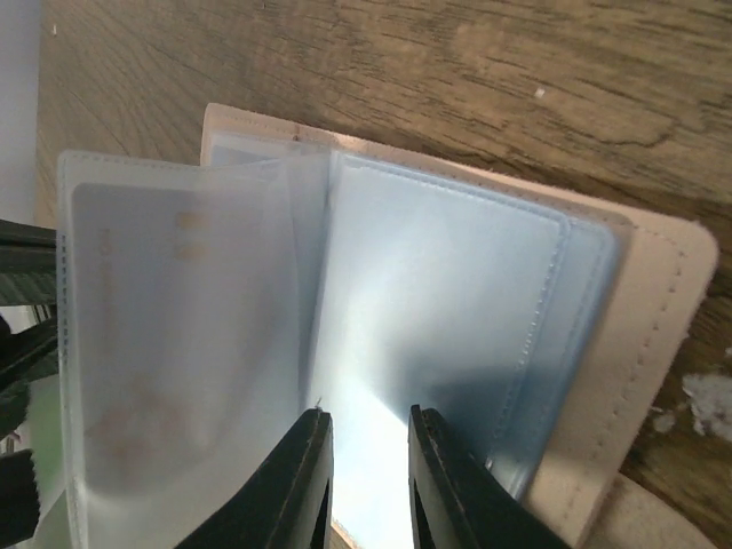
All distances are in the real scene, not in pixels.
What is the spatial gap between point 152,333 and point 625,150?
0.096m

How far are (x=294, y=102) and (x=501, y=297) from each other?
0.284 ft

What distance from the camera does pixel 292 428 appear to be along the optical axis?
8.1cm

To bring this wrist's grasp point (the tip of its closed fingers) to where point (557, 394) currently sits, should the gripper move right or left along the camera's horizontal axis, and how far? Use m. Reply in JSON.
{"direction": "right", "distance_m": 0.033}

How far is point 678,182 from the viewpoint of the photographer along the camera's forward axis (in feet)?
0.218

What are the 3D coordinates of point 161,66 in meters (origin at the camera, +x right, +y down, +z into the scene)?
(-0.091, -0.094, 0.200)

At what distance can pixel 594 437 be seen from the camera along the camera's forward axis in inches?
3.04

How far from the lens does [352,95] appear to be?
11.5cm

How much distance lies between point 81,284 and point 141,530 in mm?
59

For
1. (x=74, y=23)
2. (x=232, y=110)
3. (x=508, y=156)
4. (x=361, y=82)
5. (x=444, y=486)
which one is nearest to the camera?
(x=444, y=486)

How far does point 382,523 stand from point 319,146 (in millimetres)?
101

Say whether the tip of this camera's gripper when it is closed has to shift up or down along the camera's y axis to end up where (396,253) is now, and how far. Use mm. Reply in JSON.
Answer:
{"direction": "up", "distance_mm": 39}

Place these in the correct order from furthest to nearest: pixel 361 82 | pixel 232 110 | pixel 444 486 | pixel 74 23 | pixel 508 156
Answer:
pixel 74 23 → pixel 232 110 → pixel 361 82 → pixel 508 156 → pixel 444 486

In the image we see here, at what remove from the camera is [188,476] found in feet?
0.351

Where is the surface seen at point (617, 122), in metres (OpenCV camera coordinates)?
(0.041, -0.025, 0.072)

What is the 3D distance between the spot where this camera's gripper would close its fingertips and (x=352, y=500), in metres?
0.040

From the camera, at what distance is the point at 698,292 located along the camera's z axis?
0.066 meters

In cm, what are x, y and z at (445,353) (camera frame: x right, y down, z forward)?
(1.7, 1.7, 9.5)

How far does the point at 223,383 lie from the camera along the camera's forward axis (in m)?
0.108

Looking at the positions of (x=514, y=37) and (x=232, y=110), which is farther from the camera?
(x=232, y=110)

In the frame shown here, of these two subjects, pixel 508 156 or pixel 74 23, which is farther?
pixel 74 23

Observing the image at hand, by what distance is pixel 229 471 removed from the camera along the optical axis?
11.5cm

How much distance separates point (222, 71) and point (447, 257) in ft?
0.395

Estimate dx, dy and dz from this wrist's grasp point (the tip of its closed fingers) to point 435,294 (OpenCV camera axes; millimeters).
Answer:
(14, -30, 0)

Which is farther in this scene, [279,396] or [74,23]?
[74,23]

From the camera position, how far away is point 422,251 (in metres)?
0.097
